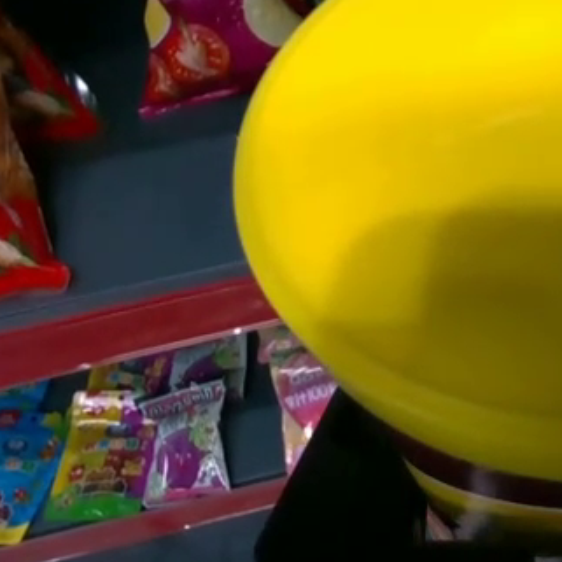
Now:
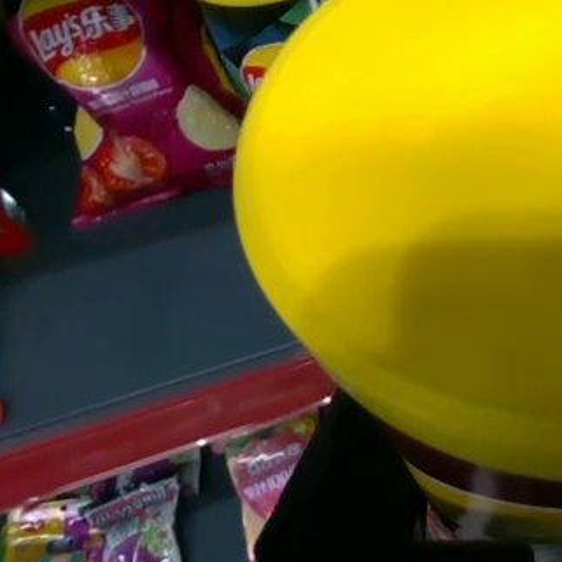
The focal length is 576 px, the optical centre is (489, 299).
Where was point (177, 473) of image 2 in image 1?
[224, 376]
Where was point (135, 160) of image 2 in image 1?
[201, 49]
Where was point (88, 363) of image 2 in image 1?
[148, 241]
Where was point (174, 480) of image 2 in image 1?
[221, 382]
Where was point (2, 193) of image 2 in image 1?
[77, 79]
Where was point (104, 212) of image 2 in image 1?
[168, 104]
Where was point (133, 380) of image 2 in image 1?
[189, 260]
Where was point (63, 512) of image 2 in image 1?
[121, 401]
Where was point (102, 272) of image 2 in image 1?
[164, 159]
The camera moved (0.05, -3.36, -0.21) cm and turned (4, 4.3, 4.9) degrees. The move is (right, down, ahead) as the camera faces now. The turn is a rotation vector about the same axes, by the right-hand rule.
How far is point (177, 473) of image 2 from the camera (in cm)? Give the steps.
Match in image 1: (224, 376)
Lens distortion: small
Corrected for the turn = (224, 376) rotated by (-4, -4.3, -4.9) degrees = (175, 447)
Parallax in y = 447 − 473 = -26 px
Pixels from centre = 447 − 299 = 148 px
Depth = (focal length × move down − pixels from centre × move ahead) / parallax = (576 × (-3.36) − 148 × (-0.21)) / (-26) = (-1935.36 − (-31.08)) / (-26) = -1904.28 / (-26) = 73.2 cm
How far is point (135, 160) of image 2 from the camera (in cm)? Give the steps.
Match in image 1: (201, 49)
Lens distortion: small
Corrected for the turn = (201, 49) rotated by (-4, -4.3, -4.9) degrees = (134, 113)
Parallax in y = 113 − 160 = -47 px
Pixels from centre = 113 − 299 = -186 px
Depth = (focal length × move down − pixels from centre × move ahead) / parallax = (576 × (-3.36) − (-186) × (-0.21)) / (-47) = (-1935.36 − 39.06) / (-47) = -1974.42 / (-47) = 42.0 cm
